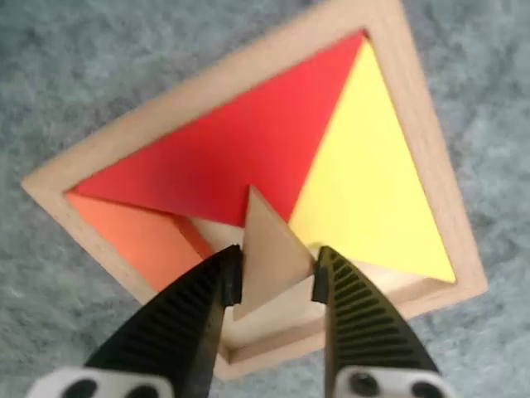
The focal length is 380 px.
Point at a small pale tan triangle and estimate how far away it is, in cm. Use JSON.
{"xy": [267, 244], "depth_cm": 12.8}
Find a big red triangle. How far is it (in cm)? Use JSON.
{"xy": [241, 141], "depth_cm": 12.5}
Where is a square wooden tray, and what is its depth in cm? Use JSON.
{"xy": [418, 124], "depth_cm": 12.9}
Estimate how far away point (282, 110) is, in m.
0.119
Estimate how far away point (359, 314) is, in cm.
9.5
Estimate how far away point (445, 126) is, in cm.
13.0
